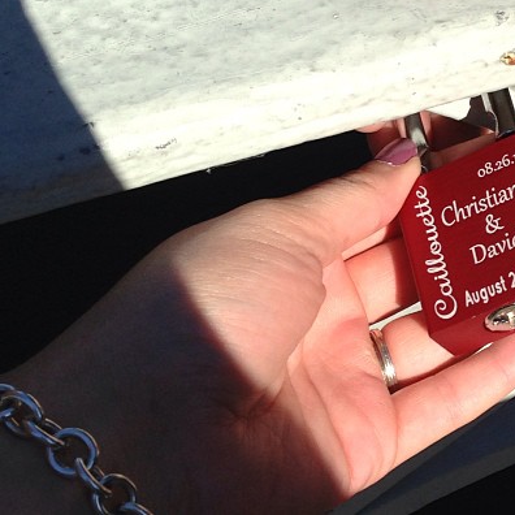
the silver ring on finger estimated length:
19 mm
